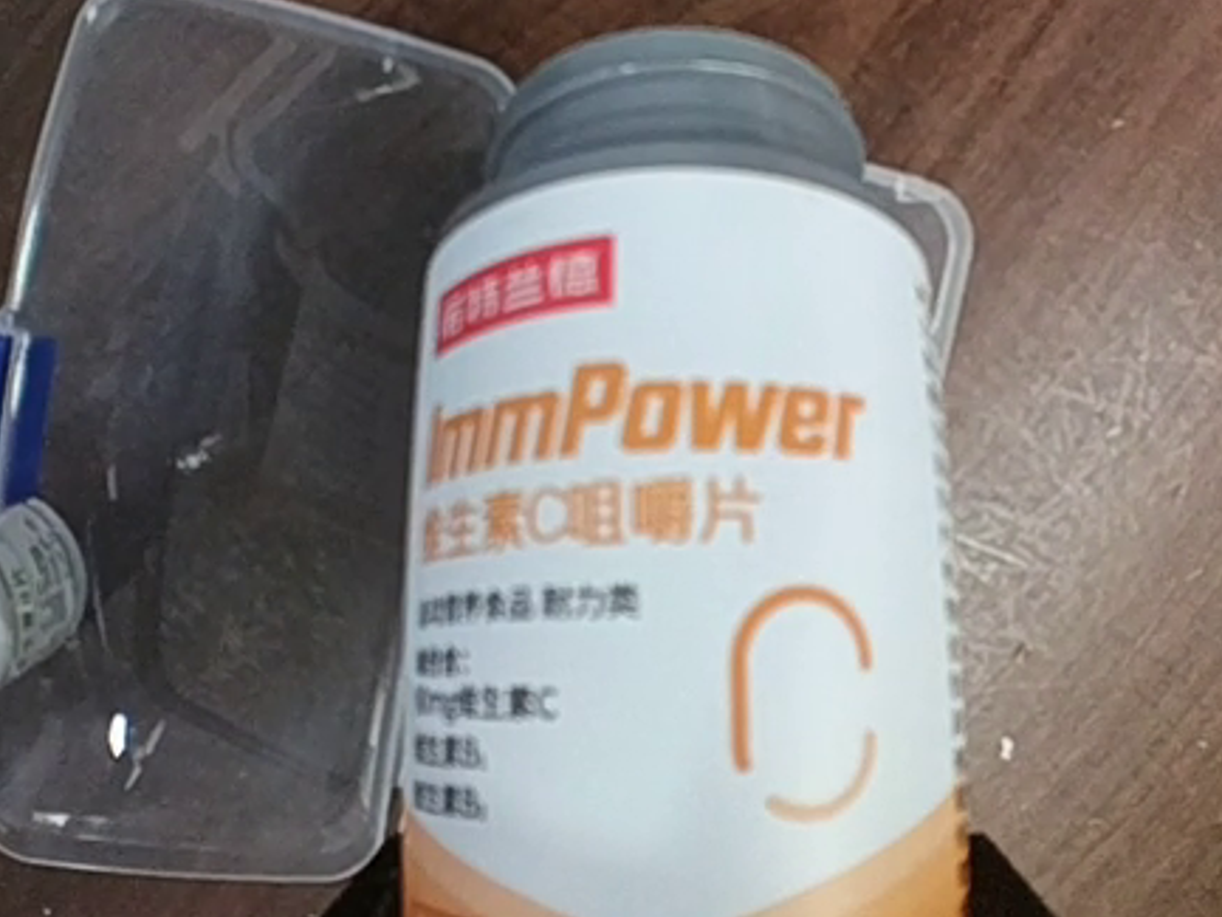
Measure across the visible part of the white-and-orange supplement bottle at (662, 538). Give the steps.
Physical span ~ 4.5 cm
Opposite edges: (410, 538), (949, 538)
Span in the image = 949 - 410 = 539 px
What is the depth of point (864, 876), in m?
0.061
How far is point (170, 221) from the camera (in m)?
0.139
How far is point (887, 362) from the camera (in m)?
0.076
